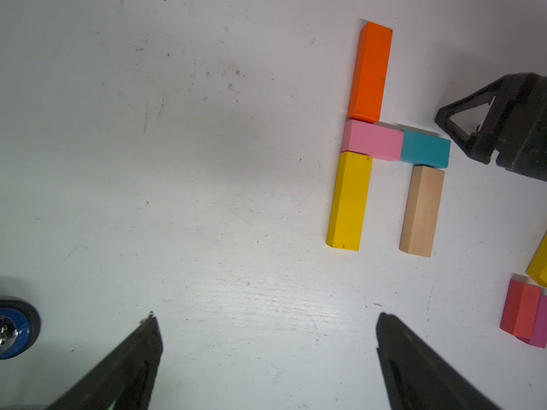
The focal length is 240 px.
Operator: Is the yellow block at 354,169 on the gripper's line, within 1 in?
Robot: no
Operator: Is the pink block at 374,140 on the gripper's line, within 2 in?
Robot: no
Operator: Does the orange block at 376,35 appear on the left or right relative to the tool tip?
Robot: right
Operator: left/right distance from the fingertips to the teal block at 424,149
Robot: right by 16 cm
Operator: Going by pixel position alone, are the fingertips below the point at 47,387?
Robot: no
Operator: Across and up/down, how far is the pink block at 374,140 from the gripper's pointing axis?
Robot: right by 10 cm, up by 2 cm
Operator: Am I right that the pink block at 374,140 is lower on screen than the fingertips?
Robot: no
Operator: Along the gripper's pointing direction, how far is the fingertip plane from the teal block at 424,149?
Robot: ~18 cm
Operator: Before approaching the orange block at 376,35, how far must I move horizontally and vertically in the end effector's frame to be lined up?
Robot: right by 10 cm, up by 11 cm
